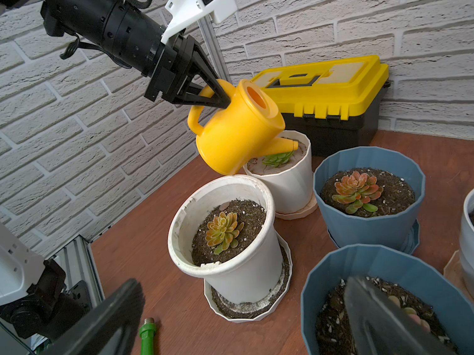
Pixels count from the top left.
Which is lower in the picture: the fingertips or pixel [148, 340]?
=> Pixel [148, 340].
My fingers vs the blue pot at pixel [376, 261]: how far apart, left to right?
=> Right 14.5 centimeters.
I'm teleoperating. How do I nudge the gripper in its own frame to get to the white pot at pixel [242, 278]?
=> Left 0.6 centimeters, then down 16.4 centimeters, then forward 13.4 centimeters.
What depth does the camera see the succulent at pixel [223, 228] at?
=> 33.4 centimeters.
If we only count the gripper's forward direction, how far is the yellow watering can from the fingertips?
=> 24.1 centimeters.
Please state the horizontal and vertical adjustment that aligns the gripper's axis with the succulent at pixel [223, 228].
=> Left 3.7 centimeters, then down 13.9 centimeters.
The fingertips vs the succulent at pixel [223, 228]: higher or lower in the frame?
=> Lower.
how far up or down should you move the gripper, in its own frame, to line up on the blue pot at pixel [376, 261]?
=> Down 10.3 centimeters.
